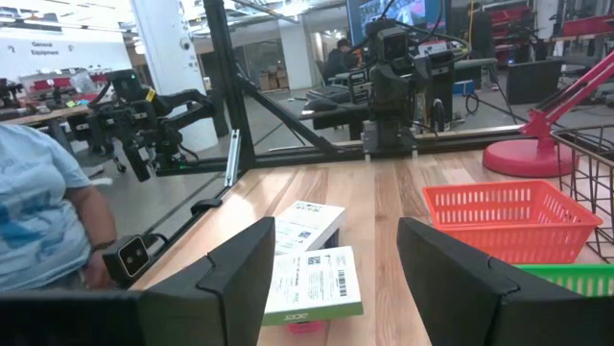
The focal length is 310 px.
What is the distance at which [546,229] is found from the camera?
1.010 feet

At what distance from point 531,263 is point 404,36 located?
15.66 inches

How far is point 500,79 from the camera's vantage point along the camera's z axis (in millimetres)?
3667

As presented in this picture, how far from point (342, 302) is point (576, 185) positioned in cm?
46.0

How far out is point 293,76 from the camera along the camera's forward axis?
395.5 centimetres

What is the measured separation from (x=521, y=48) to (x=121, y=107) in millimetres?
4190

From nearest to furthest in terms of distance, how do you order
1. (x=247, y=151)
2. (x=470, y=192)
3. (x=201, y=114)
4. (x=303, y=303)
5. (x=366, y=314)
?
(x=303, y=303), (x=366, y=314), (x=470, y=192), (x=247, y=151), (x=201, y=114)

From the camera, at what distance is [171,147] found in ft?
2.87

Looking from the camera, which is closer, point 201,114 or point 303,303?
point 303,303

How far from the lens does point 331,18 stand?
371.9 centimetres

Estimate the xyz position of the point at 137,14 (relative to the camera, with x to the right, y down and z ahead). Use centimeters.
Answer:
(-187.0, -175.7, 337.4)

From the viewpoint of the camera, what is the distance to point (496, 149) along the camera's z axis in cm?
60.7

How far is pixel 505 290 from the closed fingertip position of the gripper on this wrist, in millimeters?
57

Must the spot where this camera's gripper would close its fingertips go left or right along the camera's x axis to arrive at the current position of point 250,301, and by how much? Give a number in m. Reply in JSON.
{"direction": "left", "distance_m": 0.025}

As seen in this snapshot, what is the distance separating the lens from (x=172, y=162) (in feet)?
2.89

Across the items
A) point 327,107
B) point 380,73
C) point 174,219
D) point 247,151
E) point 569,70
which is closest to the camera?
point 380,73

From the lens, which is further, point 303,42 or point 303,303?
point 303,42

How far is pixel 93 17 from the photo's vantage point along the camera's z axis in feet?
13.44

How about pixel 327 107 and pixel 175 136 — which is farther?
pixel 327 107

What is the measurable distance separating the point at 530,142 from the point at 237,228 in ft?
1.93

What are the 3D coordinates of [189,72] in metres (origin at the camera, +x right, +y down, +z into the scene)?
(-1.463, -1.266, 3.809)

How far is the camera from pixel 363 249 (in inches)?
16.30

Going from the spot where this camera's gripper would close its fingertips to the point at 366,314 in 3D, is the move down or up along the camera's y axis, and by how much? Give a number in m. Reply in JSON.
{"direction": "down", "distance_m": 0.120}

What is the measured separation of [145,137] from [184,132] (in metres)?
0.14

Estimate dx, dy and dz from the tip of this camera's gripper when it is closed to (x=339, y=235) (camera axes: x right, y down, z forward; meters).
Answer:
(0.034, 0.069, 0.347)

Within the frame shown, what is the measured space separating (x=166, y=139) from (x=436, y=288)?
2.942 ft

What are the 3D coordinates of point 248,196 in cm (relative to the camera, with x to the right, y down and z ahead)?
(-12.4, 4.3, 64.9)
